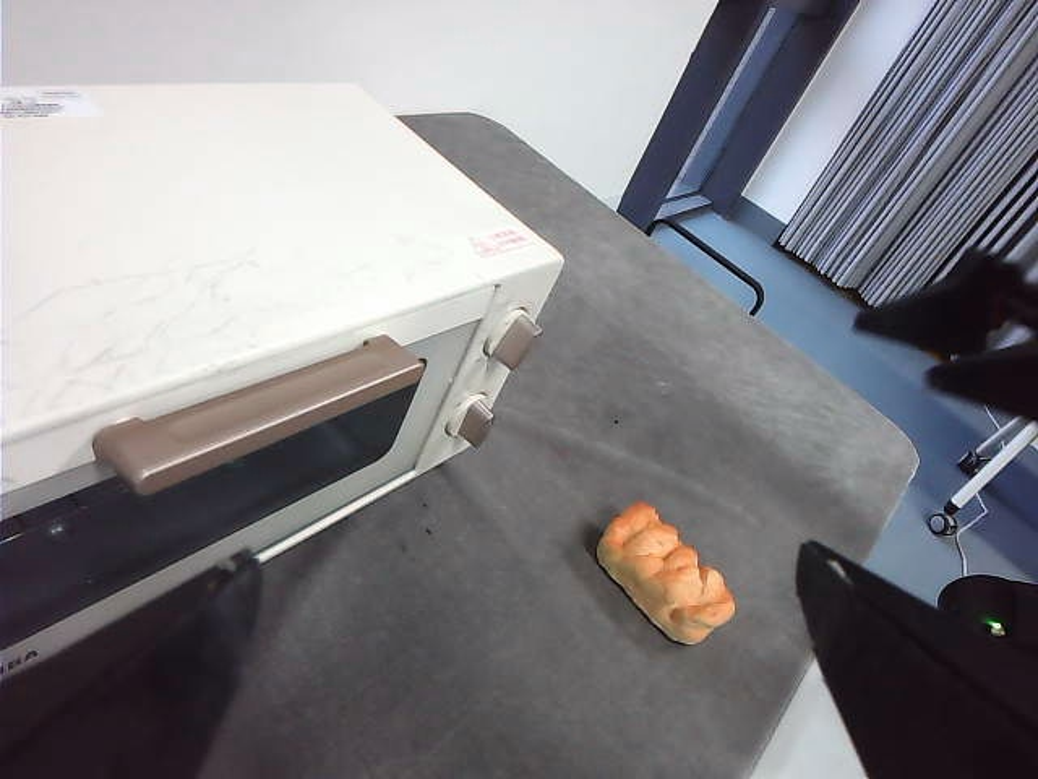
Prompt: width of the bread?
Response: 5.8 cm.

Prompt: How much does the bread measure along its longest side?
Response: 10.2 cm.

